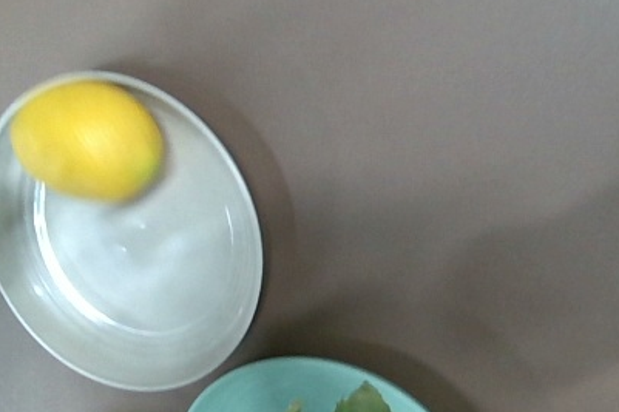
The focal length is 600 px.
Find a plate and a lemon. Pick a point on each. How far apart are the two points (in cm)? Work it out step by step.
Plate: at (138, 292), depth ≈ 37.2 cm
Lemon: at (82, 135), depth ≈ 31.8 cm
Difference in the image plane ≈ 9.0 cm
Depth difference = 37.2 − 31.8 = 5.4 cm
Distance = √(difference in the image plane² + depth difference²) = √(9.0² + 5.4²) = 10.5 cm
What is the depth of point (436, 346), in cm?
33.4
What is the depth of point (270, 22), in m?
0.312
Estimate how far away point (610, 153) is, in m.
0.284
